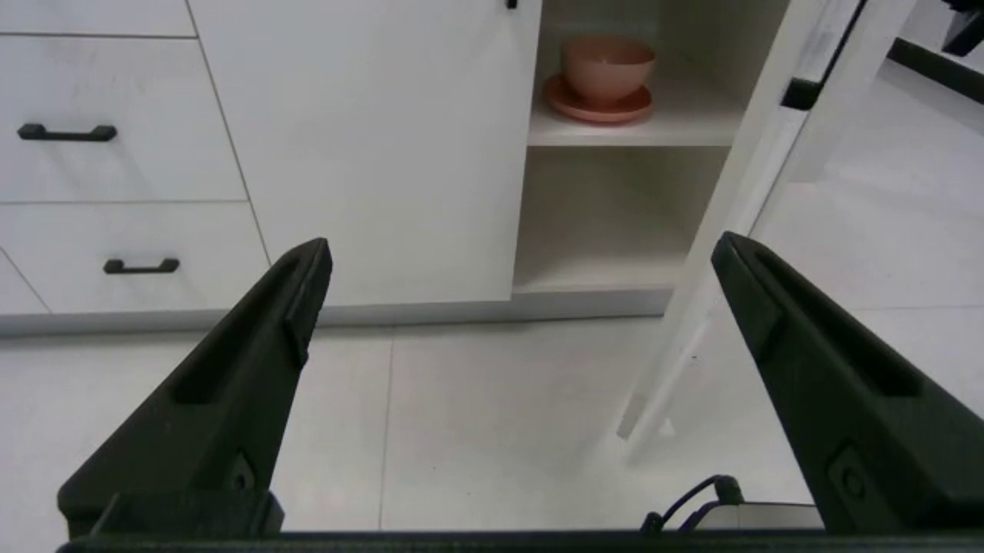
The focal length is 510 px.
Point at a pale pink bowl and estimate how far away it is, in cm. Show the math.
Pixel: (592, 69)
Opposite edges: (563, 70), (651, 70)
Span in pixels = 651 - 563 = 88 px
True span ~ 12.5 cm
Distance from the camera = focal length * true span / span in pixels = 510 * 12.5 / 88 = 72.4 cm
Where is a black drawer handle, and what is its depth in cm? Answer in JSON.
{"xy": [33, 131], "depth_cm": 61.1}
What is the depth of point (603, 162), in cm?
113.2
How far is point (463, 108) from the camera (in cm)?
63.4
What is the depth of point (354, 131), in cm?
64.4
